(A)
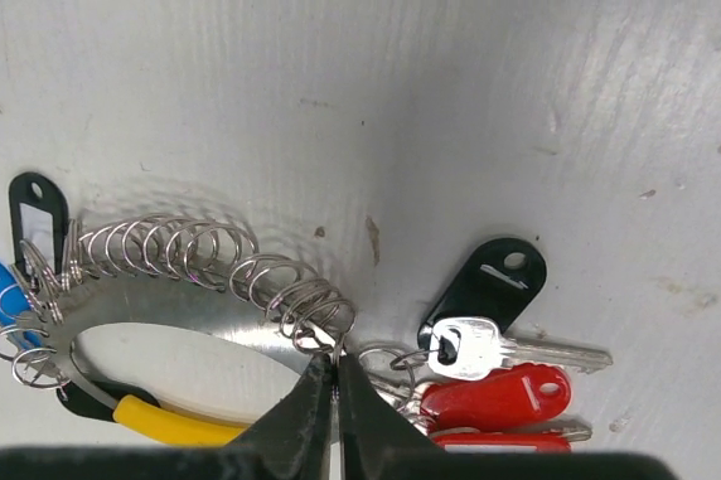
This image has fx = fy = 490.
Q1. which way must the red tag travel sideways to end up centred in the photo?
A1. left

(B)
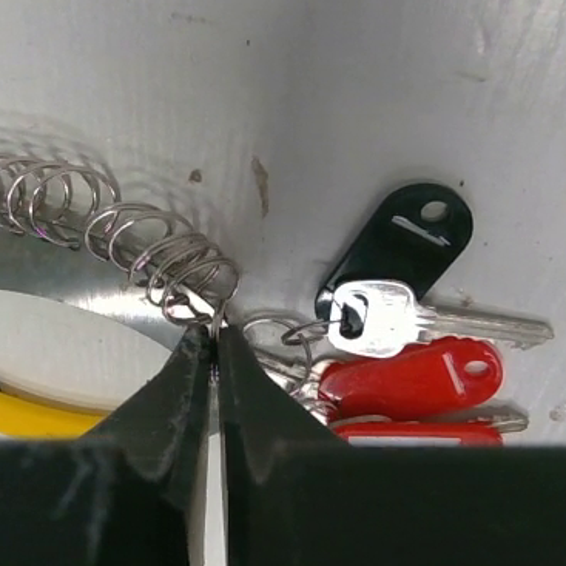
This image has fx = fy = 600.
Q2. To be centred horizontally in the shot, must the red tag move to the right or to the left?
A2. left

